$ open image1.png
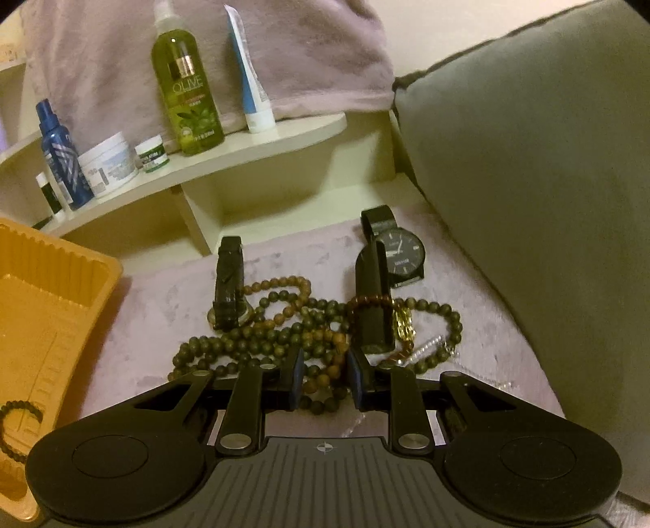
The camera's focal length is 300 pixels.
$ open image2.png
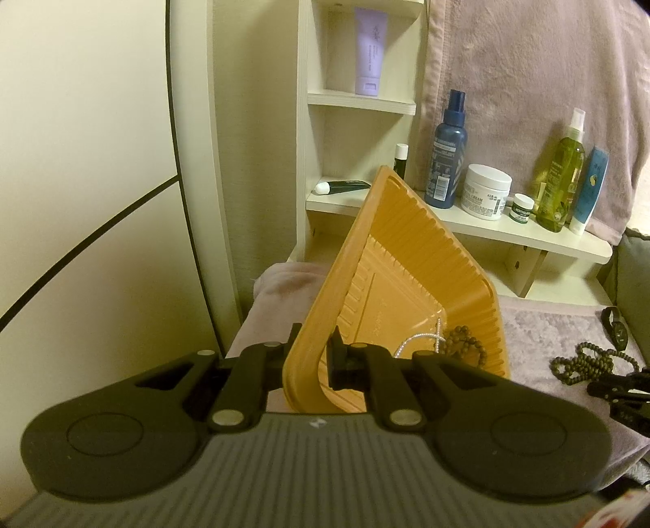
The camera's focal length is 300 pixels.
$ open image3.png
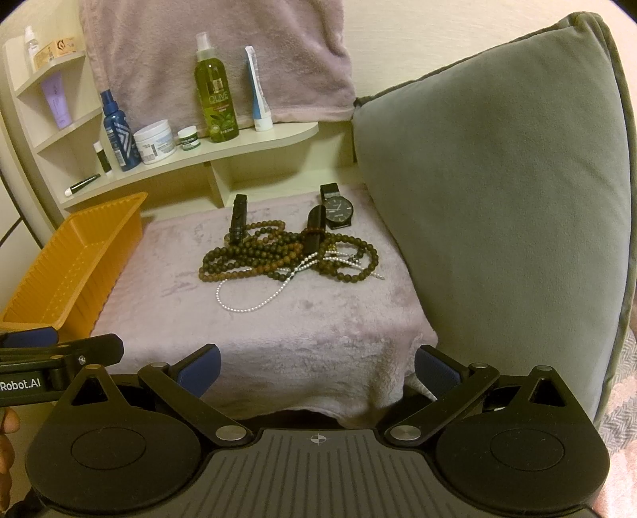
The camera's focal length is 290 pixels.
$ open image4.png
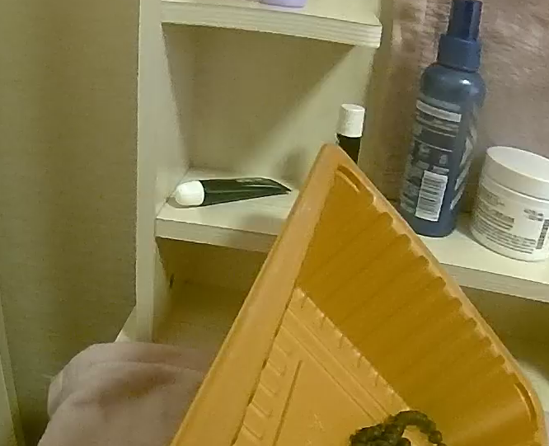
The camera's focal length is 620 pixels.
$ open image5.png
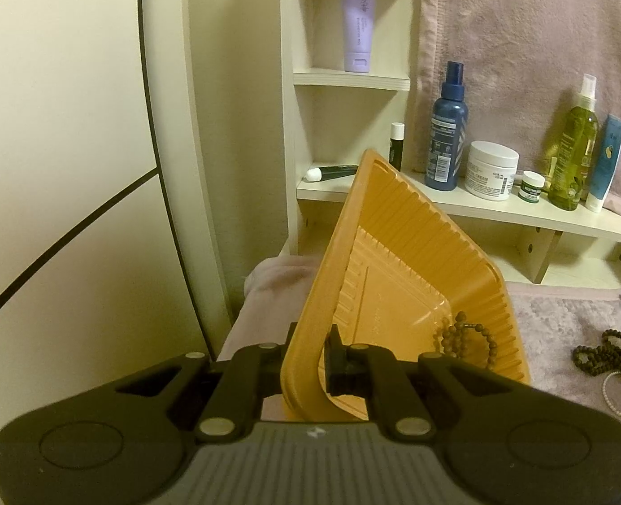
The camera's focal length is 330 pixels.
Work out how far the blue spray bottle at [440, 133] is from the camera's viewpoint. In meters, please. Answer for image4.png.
Close to 0.374 m.

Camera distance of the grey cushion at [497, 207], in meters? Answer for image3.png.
It's about 0.219 m away.

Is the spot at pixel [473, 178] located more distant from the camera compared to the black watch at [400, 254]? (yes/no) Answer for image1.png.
No

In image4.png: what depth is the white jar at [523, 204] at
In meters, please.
Its depth is about 0.379 m.

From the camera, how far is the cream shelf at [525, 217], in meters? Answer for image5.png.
0.342 m, roughly.

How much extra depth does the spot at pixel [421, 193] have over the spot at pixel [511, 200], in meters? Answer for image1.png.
The spot at pixel [421, 193] is 0.182 m farther back.

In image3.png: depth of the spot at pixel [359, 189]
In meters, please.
The spot at pixel [359, 189] sits about 0.467 m away.

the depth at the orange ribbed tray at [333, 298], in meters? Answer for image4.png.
The depth is 0.332 m.

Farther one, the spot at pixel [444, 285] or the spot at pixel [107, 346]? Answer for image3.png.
It's the spot at pixel [444, 285].

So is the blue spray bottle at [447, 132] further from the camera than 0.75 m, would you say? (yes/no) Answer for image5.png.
No

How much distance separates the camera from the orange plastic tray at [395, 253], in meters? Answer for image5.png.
It's about 0.336 m away.

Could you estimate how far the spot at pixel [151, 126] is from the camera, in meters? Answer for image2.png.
Estimated at 0.329 m.

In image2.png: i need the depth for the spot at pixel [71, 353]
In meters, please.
About 0.261 m.

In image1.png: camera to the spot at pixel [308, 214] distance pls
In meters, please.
0.353 m, roughly.

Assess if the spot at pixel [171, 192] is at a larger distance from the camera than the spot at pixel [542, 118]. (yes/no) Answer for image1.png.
Yes

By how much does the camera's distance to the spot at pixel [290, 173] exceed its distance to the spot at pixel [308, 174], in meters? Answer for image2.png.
About 0.084 m further away.

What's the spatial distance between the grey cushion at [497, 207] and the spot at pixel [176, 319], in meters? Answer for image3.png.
About 0.360 m.

